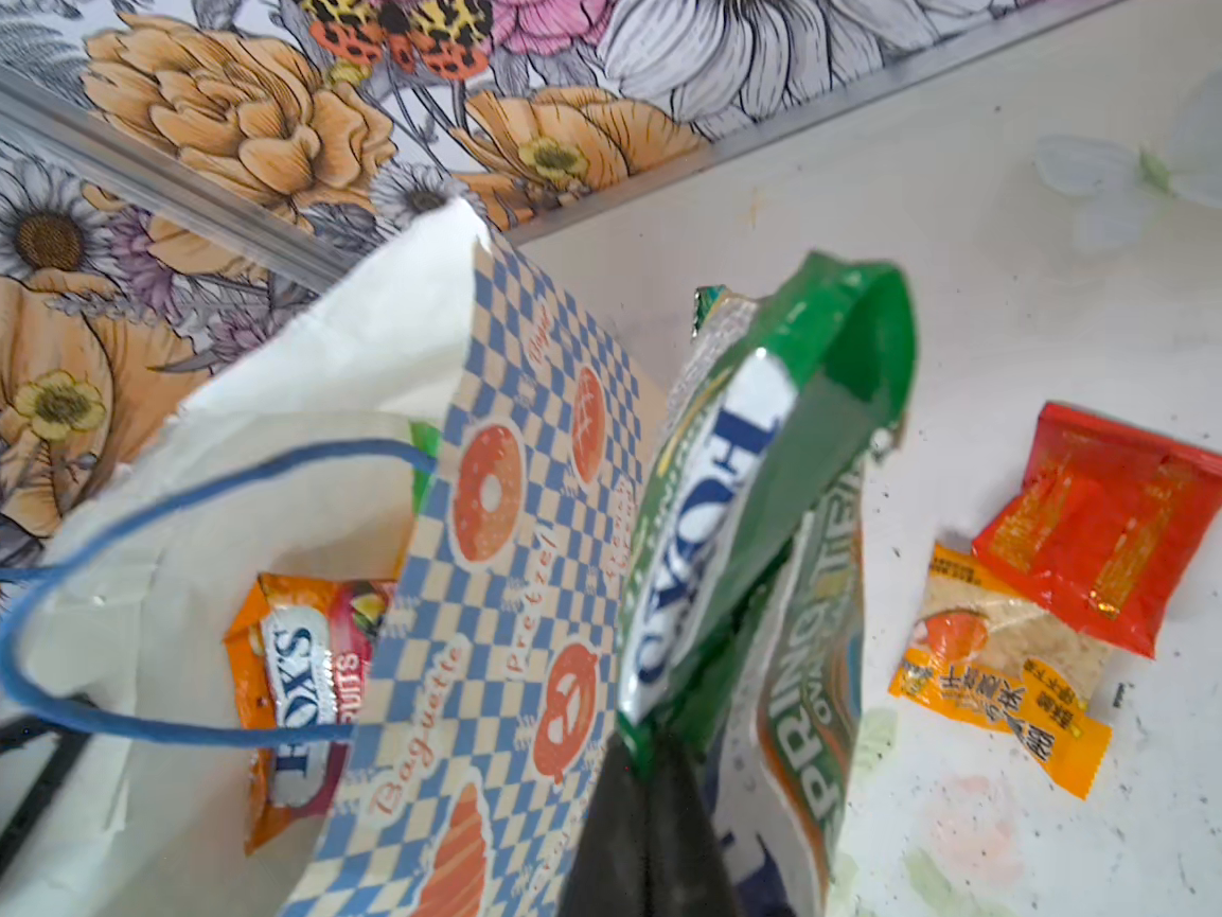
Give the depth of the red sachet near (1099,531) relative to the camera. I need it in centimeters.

The camera is 31.9 centimeters from the red sachet near (1099,531).

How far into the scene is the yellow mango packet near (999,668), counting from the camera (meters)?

Somewhere near 0.337 meters.

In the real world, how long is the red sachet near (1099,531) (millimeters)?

About 98 millimeters, I think.

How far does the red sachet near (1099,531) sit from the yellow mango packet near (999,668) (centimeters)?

Straight line: 7.5 centimeters.

